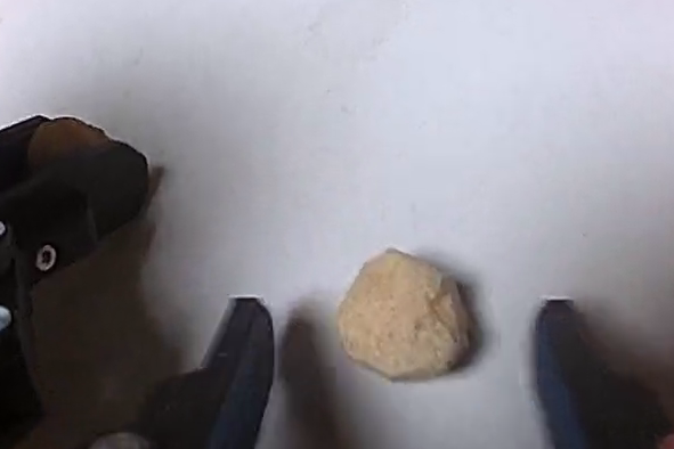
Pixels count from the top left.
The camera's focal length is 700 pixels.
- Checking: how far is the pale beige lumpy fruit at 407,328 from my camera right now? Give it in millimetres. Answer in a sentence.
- The distance between the lens and the pale beige lumpy fruit at 407,328 is 117mm.
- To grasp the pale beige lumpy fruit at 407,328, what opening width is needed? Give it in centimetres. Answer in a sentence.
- A gripper closing on the pale beige lumpy fruit at 407,328 needs an opening of about 2.5cm.
